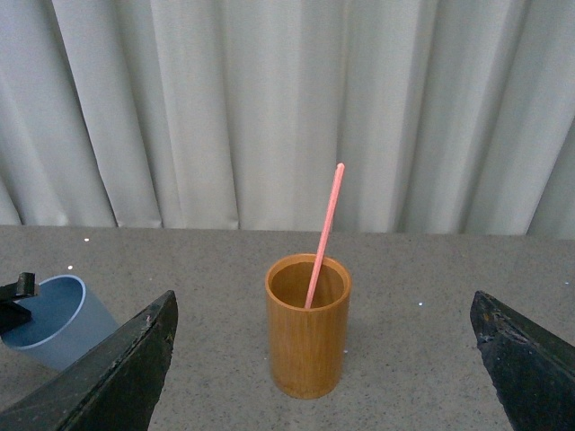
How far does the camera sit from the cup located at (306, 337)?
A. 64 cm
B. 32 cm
B. 32 cm
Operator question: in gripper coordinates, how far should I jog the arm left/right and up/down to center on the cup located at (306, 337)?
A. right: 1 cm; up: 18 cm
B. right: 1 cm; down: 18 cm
B. right: 1 cm; down: 18 cm
